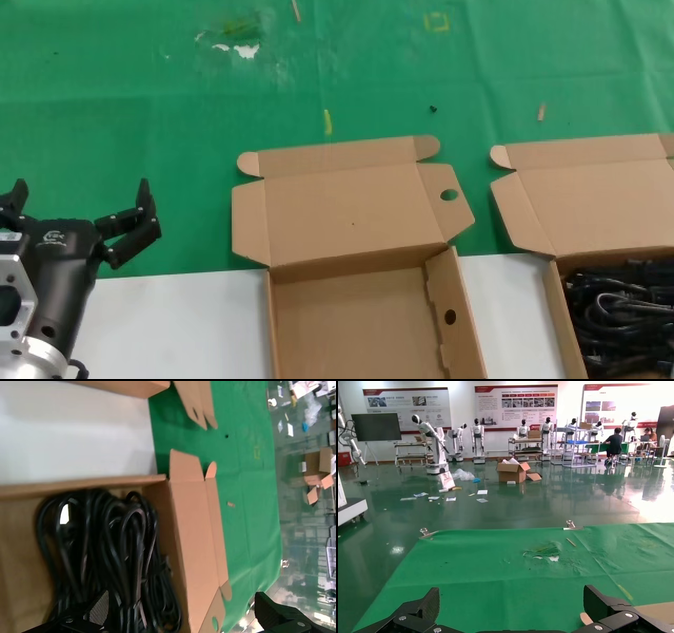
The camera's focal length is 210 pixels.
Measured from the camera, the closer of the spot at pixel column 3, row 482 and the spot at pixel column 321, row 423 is the spot at pixel column 3, row 482.
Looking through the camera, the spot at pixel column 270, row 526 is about 68.9 centimeters away.
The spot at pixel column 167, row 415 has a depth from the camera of 36.1 centimeters.
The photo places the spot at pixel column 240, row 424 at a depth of 56.3 centimeters.
